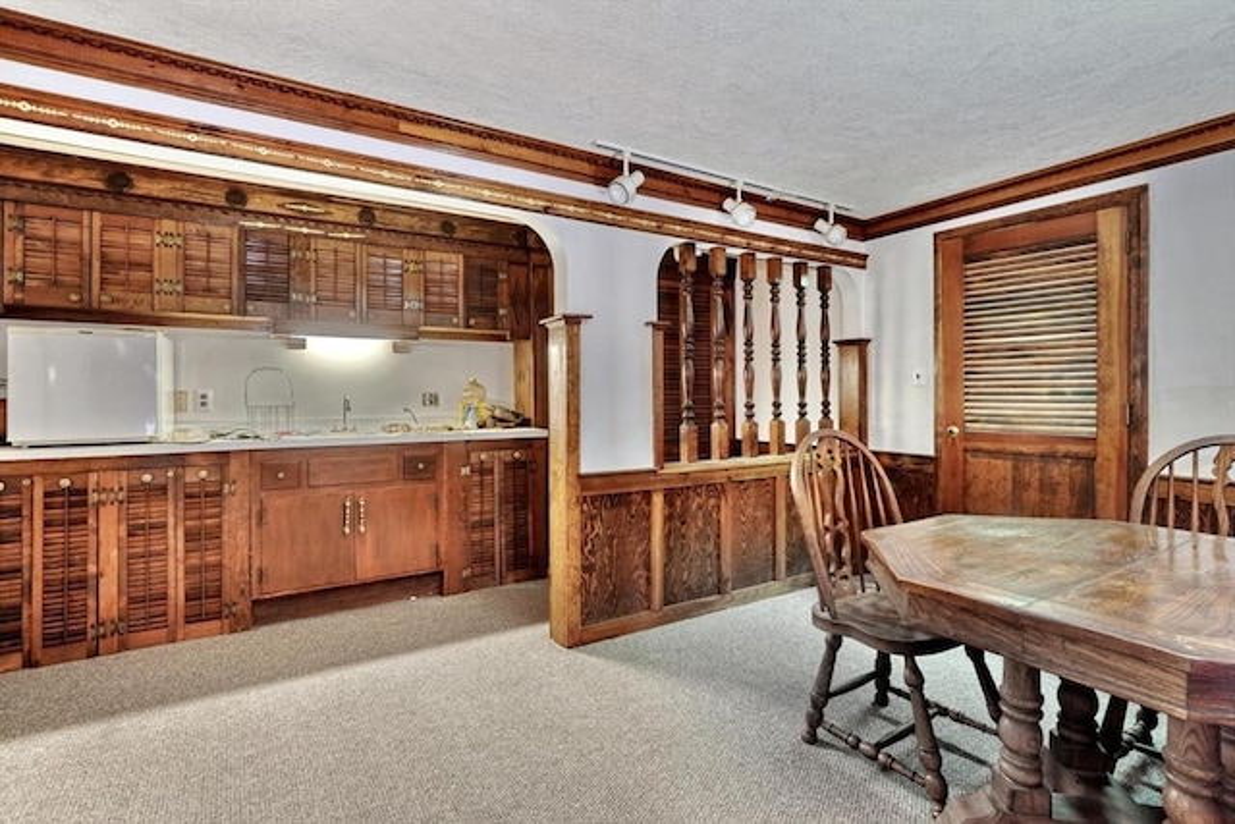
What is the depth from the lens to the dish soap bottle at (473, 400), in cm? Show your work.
Edge pixels: (474, 377), (473, 428)
Real span across the line of sight ≈ 35.7 cm
Apparent span = sqrt((474 - 473)^2 + (428 - 377)^2) = 51 px
Focal length ≈ 630 px
Distance = focal length * real span / apparent span = 630 * 35.7 / 51 = 441.0 cm
